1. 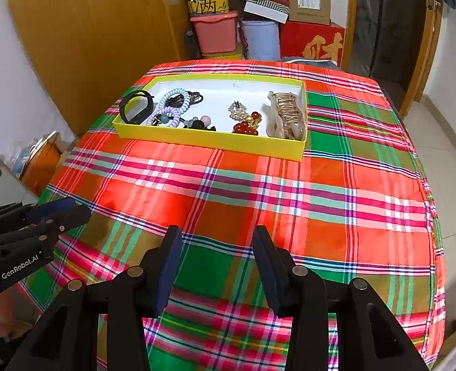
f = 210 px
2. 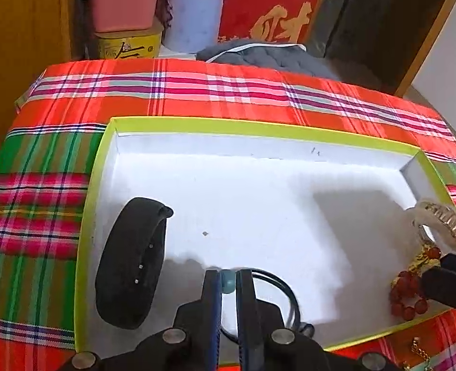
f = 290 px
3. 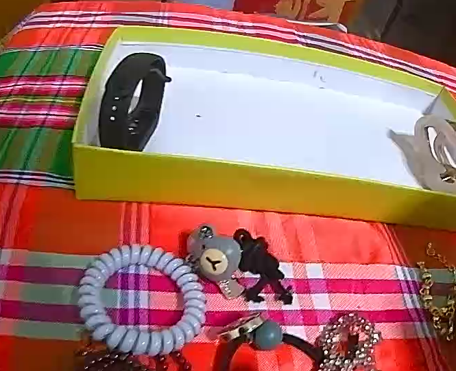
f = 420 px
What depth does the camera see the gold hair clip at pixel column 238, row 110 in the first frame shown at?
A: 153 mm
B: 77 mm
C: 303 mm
C
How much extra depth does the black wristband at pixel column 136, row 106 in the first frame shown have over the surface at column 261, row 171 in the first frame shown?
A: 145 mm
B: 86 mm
B
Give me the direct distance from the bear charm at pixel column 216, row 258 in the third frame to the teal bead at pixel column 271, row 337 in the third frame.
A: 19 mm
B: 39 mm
B
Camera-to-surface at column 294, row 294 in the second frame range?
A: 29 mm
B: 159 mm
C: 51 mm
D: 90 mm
B
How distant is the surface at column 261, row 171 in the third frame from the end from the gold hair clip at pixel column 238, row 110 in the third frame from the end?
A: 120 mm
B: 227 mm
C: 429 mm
A
